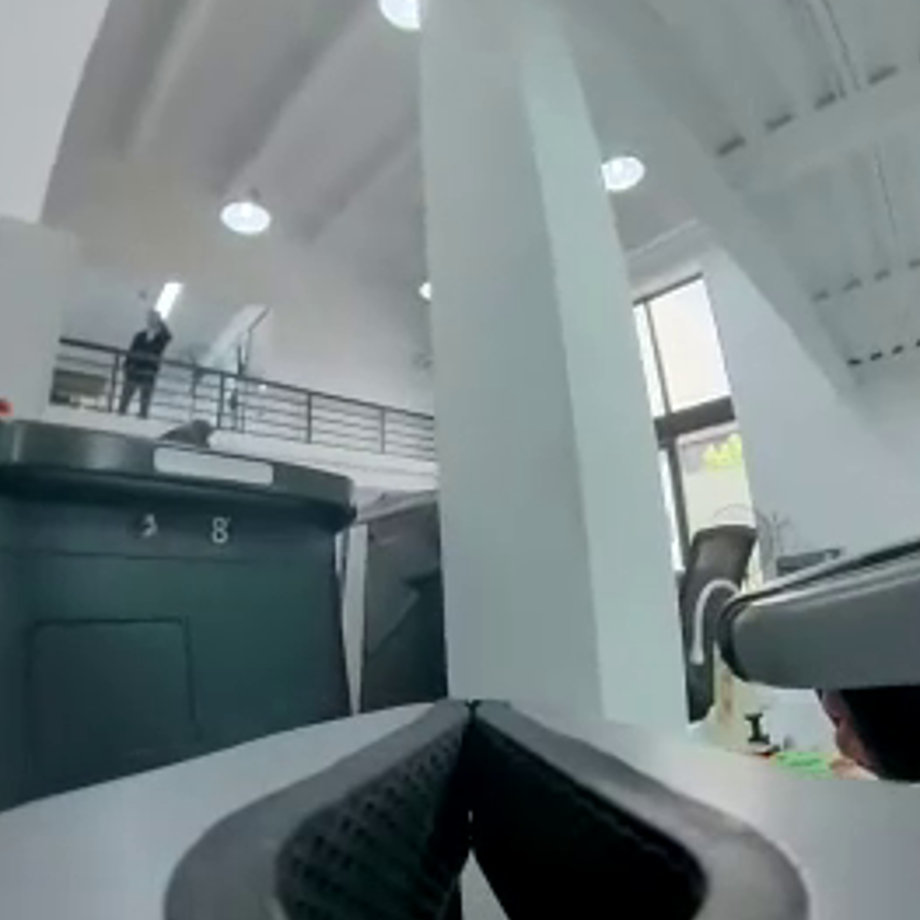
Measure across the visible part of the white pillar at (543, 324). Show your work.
Real size: about 28.3 cm
Opposite edges: (435, 330), (631, 320)
Apparent size = sqrt((631 - 435)^2 + (330 - 320)^2) = 196 px
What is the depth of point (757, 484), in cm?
482.4
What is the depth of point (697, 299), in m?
5.181
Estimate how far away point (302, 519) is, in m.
0.655
